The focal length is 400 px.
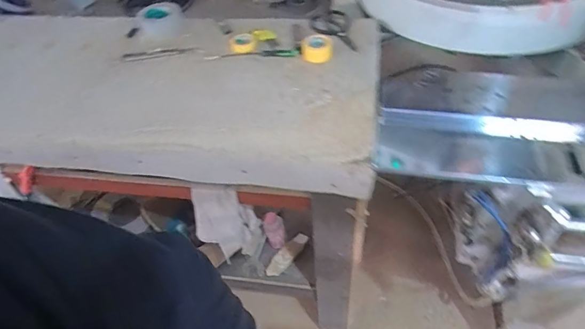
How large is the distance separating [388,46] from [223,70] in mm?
1441

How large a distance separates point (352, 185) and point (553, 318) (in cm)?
75.1

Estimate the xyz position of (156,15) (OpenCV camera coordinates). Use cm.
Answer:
(-36.9, -40.4, 108.7)

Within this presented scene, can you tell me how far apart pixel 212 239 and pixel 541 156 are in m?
0.77

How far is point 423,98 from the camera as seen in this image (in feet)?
2.81

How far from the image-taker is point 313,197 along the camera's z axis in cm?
84.1

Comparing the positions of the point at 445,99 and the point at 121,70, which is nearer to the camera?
the point at 445,99

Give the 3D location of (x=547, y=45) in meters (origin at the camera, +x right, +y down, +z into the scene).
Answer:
(0.578, -0.269, 0.907)

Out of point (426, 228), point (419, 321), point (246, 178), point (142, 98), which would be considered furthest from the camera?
point (426, 228)

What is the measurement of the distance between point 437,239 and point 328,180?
1031mm

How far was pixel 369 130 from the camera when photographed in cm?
78.1

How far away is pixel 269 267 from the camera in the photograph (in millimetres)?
1256

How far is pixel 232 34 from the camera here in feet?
3.37

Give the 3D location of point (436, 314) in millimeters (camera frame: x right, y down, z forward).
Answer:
(520, 543, 1447)

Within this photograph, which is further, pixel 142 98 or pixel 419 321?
pixel 419 321

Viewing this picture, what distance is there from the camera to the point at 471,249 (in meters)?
0.91

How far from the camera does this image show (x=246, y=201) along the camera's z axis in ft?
3.11

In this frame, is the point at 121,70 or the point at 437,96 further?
the point at 121,70

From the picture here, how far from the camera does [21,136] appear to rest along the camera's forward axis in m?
0.86

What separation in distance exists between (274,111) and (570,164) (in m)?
0.56

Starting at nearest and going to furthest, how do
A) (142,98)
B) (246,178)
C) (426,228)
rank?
1. (246,178)
2. (142,98)
3. (426,228)

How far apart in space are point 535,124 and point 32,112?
131.4 centimetres

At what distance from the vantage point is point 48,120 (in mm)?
1143
